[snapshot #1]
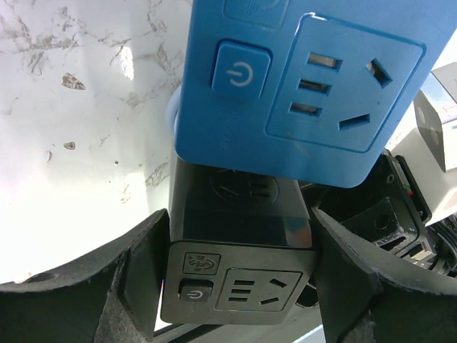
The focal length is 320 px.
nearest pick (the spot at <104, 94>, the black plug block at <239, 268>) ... The black plug block at <239, 268>
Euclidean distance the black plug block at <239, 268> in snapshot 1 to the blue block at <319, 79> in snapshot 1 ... 2.8 inches
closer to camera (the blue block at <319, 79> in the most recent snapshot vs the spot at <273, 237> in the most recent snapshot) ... The blue block at <319, 79> in the most recent snapshot
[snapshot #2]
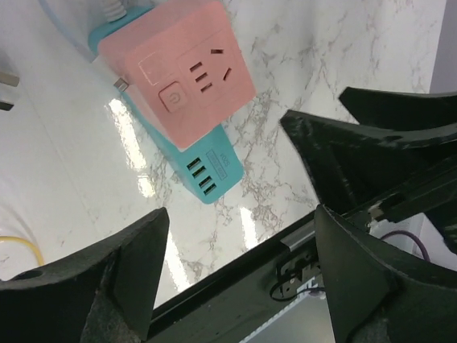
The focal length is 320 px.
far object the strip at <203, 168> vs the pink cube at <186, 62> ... The strip
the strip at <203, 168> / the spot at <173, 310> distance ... 7.7 inches
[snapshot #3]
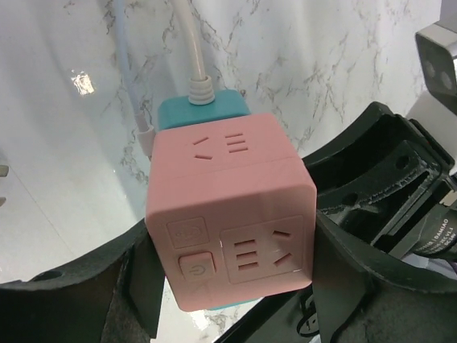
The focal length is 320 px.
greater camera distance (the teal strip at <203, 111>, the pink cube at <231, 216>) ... The teal strip
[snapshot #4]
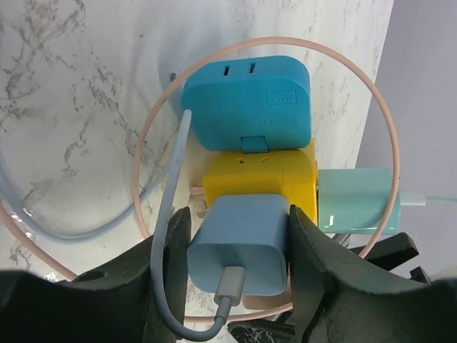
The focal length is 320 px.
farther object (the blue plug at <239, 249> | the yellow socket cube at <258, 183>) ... The yellow socket cube
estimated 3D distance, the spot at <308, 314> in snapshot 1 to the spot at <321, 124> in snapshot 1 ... 16.4 inches
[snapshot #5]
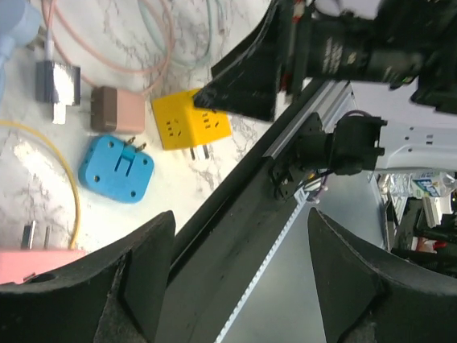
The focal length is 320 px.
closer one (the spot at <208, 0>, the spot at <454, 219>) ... The spot at <208, 0>
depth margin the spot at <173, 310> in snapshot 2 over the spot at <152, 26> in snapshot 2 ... 7.8 inches
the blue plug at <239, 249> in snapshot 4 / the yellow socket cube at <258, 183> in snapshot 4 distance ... 1.7 inches
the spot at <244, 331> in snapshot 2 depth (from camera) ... 17.4 inches
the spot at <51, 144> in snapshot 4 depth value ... 5.2 inches
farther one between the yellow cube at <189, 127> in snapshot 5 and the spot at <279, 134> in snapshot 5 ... The spot at <279, 134> in snapshot 5
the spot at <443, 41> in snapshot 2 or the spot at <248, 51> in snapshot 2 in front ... The spot at <248, 51> in snapshot 2
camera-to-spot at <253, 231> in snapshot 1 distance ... 4.5 inches
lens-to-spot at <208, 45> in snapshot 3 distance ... 8.9 inches
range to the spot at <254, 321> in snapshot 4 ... 7.2 inches
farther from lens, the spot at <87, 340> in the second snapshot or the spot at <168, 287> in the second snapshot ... The spot at <168, 287> in the second snapshot
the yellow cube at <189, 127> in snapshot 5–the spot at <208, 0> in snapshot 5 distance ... 8.2 inches
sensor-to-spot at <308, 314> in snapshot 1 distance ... 17.3 inches
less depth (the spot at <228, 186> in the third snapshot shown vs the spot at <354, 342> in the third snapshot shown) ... The spot at <354, 342> in the third snapshot shown
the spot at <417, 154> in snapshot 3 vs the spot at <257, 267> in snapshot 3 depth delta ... 1.3 inches
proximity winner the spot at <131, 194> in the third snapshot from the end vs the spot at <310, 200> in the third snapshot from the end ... The spot at <310, 200> in the third snapshot from the end
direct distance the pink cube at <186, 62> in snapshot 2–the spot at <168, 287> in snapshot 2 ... 10.0 inches
